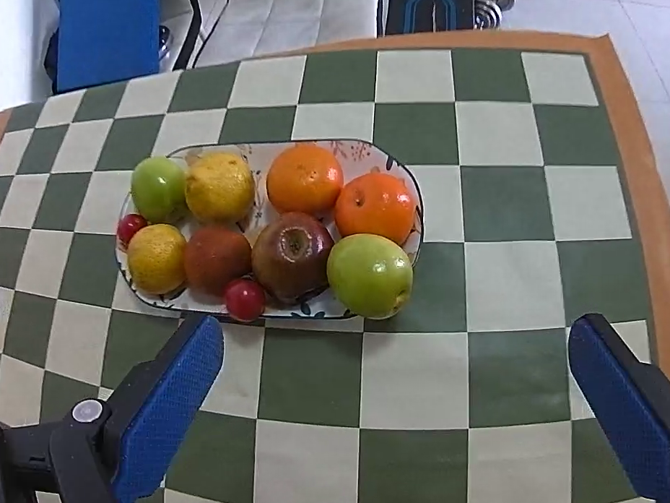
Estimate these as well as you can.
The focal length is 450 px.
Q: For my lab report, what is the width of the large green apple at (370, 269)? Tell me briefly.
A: 57 mm, roughly.
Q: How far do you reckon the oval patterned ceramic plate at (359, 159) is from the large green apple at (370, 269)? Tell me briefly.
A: Straight line: 135 mm.
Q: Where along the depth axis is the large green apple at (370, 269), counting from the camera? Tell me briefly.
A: 281 mm.
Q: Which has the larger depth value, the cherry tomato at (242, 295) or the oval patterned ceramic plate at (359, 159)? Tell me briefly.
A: It would be the oval patterned ceramic plate.
